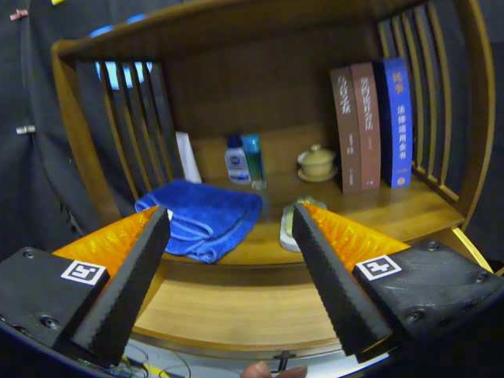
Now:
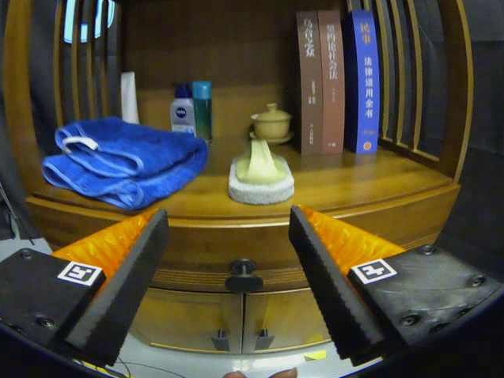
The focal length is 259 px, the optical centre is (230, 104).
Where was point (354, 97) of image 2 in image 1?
[388, 142]
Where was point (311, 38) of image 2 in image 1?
[346, 94]
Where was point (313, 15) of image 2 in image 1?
[347, 71]
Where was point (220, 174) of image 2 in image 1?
[273, 220]
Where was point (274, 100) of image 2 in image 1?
[318, 137]
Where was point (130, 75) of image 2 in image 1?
[183, 134]
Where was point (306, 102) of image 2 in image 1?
[345, 152]
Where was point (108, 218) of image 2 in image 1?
[191, 271]
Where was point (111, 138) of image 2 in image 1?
[182, 203]
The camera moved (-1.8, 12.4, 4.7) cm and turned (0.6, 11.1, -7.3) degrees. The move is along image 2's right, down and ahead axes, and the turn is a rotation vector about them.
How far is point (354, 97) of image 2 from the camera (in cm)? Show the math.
Same point in image 1: (388, 142)
Lens distortion: too large to triangulate
Depth by eye ≈ 39.4 cm
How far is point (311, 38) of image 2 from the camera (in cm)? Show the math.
Same point in image 1: (346, 94)
Lens distortion: too large to triangulate
Depth by eye ≈ 39.1 cm
